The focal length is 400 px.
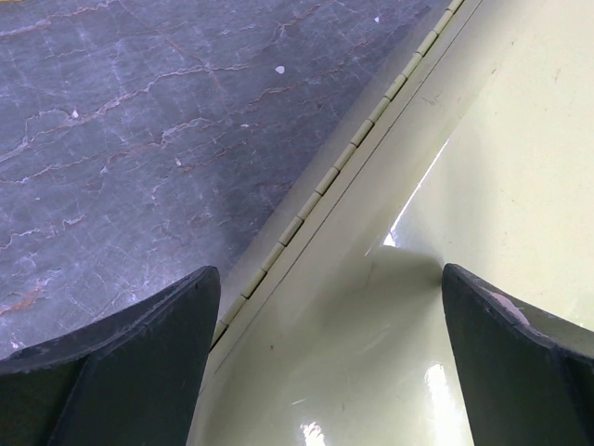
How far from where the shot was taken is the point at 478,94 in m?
0.141

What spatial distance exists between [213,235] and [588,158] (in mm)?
255

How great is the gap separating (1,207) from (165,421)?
27.4 centimetres

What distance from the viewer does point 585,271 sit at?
0.168 meters

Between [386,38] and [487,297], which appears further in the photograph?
[386,38]

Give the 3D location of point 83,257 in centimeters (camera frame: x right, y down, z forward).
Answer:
(-15.7, 2.6, 31.2)

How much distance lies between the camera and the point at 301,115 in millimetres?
334

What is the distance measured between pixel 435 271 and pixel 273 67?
0.806ft

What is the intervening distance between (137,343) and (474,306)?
8.7 cm

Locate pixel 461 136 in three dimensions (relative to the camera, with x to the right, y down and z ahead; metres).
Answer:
(0.060, -0.031, 0.140)

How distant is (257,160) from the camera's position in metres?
0.329

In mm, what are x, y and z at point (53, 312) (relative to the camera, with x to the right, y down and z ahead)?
(-178, 66, 310)

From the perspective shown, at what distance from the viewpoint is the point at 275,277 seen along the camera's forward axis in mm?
145

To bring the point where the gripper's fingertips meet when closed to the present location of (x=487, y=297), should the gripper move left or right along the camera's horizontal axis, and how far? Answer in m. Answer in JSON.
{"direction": "right", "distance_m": 0.039}

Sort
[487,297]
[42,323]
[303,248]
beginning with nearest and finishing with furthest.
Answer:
[487,297]
[303,248]
[42,323]

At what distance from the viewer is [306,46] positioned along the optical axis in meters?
0.333

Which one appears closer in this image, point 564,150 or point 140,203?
point 564,150

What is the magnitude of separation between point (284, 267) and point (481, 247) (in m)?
0.076

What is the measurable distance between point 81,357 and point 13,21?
12.89 inches

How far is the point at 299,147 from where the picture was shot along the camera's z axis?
334 mm

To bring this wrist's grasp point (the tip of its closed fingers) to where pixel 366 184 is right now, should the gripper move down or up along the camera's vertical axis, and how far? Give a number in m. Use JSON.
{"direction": "up", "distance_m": 0.033}

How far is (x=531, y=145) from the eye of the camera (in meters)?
0.150

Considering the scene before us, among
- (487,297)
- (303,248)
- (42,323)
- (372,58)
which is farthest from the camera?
(372,58)

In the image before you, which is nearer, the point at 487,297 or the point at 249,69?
the point at 487,297

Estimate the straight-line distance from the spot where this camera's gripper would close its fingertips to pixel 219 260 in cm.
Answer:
19.2

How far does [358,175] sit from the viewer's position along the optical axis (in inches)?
5.69

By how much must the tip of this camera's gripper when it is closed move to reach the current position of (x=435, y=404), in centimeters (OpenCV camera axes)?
(4.2, 5.1, 0.2)
